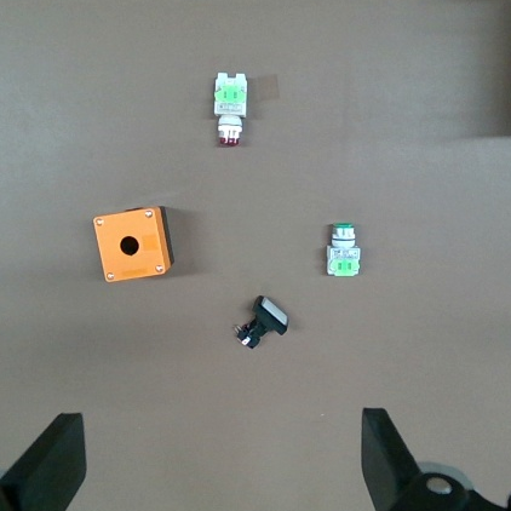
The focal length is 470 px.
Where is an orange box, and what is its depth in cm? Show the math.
Pixel: (135, 241)
Edge pixels: (128, 211), (140, 277)
Size in the image = sqrt((140 - 128)**2 + (277 - 211)**2) = 67 px
Actual size ~ 7.6 cm
Distance = focal length * actual size / size in the image = 470 * 7.6 / 67 = 53.3 cm
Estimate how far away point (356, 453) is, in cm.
63.8
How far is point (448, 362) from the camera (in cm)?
62.0
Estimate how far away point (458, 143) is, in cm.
58.1
